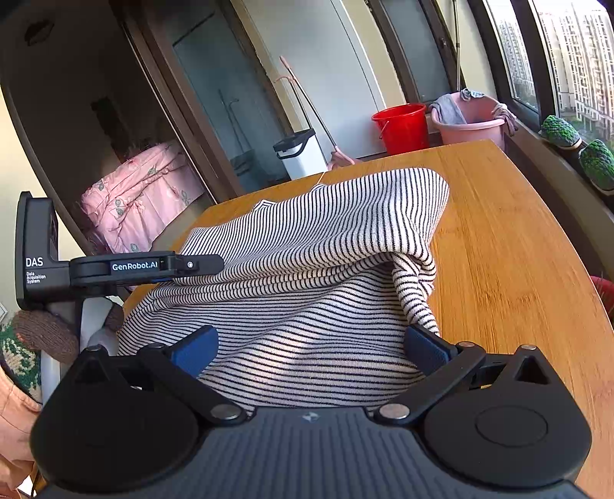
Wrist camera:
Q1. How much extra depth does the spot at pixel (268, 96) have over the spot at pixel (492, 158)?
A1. 146.5 cm

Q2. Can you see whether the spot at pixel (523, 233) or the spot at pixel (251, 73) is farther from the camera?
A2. the spot at pixel (251, 73)

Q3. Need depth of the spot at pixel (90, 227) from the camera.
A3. 115.1 cm

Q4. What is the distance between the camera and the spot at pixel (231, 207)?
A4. 49.2 cm

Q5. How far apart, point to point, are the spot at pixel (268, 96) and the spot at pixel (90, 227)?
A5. 141.4 cm

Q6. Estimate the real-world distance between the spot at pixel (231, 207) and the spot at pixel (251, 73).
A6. 168.7 cm

